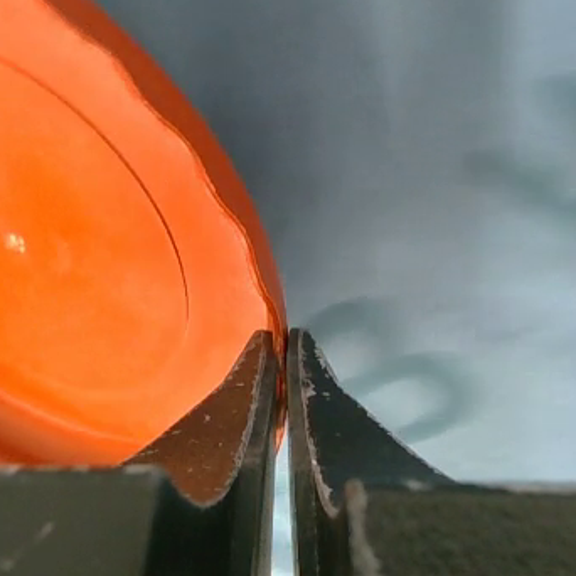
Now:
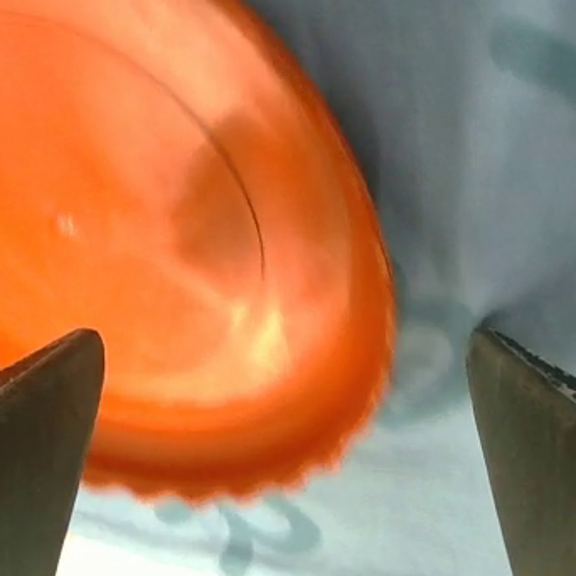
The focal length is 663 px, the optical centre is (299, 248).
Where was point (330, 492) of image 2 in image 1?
hidden
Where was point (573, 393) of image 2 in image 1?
on the gripper
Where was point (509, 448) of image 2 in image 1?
on the gripper
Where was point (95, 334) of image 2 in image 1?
on the gripper
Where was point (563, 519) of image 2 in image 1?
on the gripper
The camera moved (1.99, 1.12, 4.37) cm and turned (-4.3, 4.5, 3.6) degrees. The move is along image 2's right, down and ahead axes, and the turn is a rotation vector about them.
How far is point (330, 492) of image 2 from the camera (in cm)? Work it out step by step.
Match in image 1: hidden, so can't triangulate
Depth by eye: about 20.3 cm
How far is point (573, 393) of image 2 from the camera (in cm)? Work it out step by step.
Match in image 1: it moves with the camera, so can't triangulate
Depth by eye: about 10.4 cm
